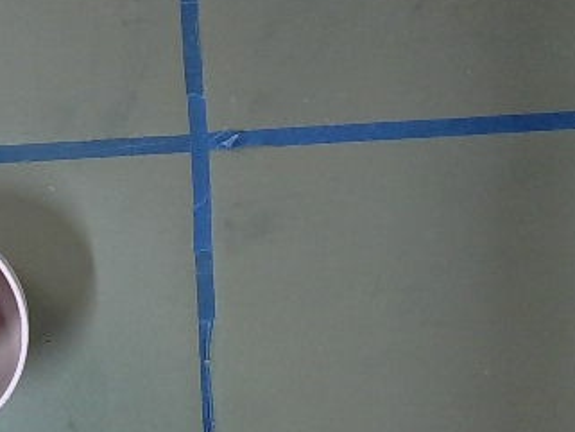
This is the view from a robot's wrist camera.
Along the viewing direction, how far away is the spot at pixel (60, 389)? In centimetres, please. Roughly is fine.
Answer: About 47 centimetres.
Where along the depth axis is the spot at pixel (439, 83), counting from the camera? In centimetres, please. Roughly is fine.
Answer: About 47 centimetres.
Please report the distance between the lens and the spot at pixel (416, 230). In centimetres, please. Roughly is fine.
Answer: About 48 centimetres.
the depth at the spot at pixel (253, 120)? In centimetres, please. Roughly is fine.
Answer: About 46 centimetres.
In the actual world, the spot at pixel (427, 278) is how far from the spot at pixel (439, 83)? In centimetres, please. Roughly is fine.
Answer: About 11 centimetres.
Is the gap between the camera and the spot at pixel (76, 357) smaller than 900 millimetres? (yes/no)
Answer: Yes.
